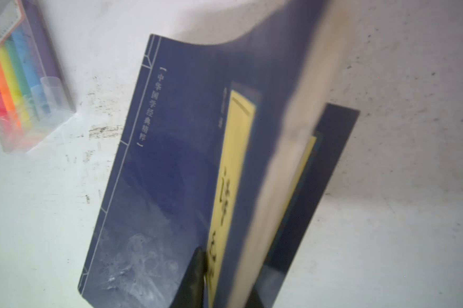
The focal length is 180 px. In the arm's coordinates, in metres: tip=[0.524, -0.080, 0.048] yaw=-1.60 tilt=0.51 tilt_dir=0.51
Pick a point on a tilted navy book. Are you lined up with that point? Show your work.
Tilted navy book: pixel (178, 163)
Spot straight below the gripper: (227, 226)
Error right in the picture ≈ -0.026 m
Error up in the picture ≈ 0.046 m
Picture right, in the arm's axes = (cos(yaw), sin(yaw)) = (cos(-1.60), sin(-1.60)) = (-0.029, -1.000)
Picture up, in the arm's axes = (-sin(yaw), cos(yaw)) = (1.000, -0.029)
Move = error right * picture right + error up * picture up = -0.026 * (-0.029, -1.000) + 0.046 * (1.000, -0.029) = (0.047, 0.025) m
New position = tip + move = (0.524, -0.080) + (0.047, 0.025) = (0.571, -0.055) m
Distance to move = sqrt(0.047^2 + 0.025^2) = 0.053 m
Lined up (within 0.02 m)? 0.053 >= 0.02, so no
